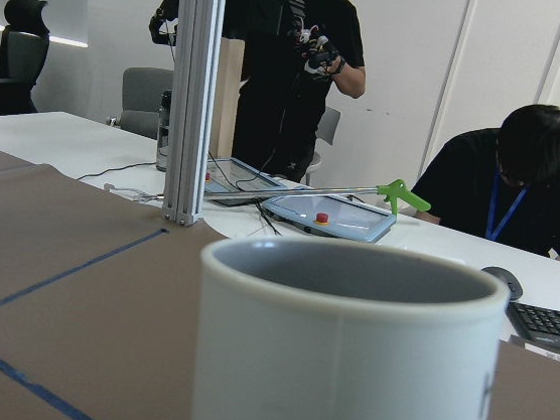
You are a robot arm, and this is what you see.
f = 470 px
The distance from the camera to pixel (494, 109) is 2.3 m.
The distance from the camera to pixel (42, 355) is 0.5 m.
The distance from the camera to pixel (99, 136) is 1.7 m.
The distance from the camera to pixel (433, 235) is 1.2 m.
